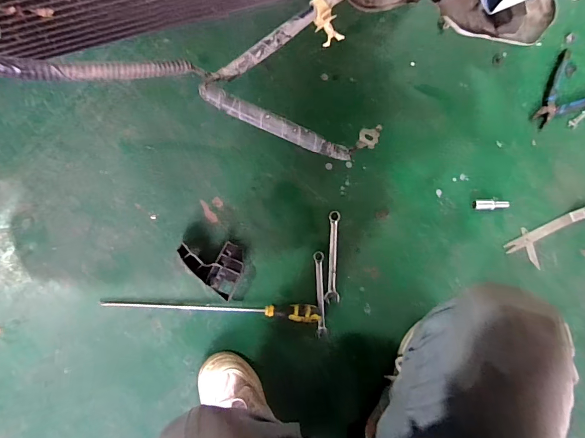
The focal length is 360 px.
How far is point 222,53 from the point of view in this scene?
2.327 ft

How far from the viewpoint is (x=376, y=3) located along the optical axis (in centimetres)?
51.3

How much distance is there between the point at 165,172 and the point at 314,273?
345 mm

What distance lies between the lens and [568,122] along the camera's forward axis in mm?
844

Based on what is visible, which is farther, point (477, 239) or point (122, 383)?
point (477, 239)

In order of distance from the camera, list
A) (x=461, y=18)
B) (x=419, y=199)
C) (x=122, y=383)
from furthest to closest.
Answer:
1. (x=419, y=199)
2. (x=122, y=383)
3. (x=461, y=18)

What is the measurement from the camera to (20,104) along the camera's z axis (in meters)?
0.651

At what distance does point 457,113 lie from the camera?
78.7 centimetres

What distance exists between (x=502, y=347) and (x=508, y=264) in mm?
534

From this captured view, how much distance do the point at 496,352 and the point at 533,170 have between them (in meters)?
0.641

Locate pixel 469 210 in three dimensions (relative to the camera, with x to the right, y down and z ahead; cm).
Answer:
(37.8, -1.9, 77.0)

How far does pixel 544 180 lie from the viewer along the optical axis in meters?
0.805

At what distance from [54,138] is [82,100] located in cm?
8.7

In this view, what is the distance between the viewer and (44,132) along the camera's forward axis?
65.3 centimetres

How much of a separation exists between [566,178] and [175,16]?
0.895m

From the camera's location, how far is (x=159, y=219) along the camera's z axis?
0.668 meters

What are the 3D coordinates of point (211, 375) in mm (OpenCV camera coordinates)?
(-138, 266, 614)

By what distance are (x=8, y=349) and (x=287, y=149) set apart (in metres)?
0.598

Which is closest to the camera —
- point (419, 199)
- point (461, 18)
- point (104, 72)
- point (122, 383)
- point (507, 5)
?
point (104, 72)

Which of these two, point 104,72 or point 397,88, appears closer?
point 104,72

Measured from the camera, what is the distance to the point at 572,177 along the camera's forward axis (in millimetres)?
837

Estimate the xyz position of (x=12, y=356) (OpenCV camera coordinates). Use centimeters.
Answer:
(-47.0, 23.2, 60.5)

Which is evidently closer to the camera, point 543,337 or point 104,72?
point 104,72
